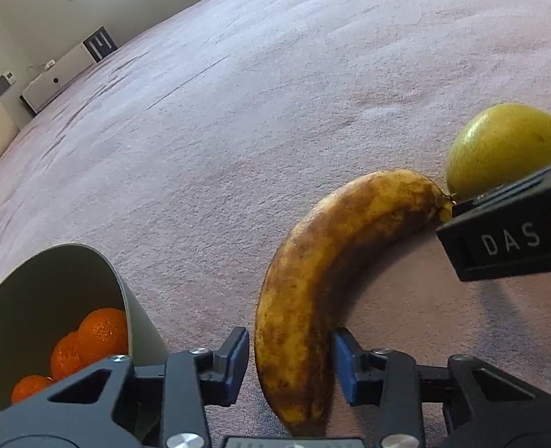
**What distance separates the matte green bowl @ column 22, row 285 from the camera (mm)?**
Roughly 198 millimeters from the viewpoint.

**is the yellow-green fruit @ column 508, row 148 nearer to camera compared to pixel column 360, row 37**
yes

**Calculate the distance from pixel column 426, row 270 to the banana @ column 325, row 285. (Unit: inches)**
~2.0 inches

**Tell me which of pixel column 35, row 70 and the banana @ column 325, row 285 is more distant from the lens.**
That would be pixel column 35, row 70.

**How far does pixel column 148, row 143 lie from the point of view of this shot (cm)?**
Roughly 41.3 centimeters from the viewpoint.

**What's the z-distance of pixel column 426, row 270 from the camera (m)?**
0.164 meters or so.

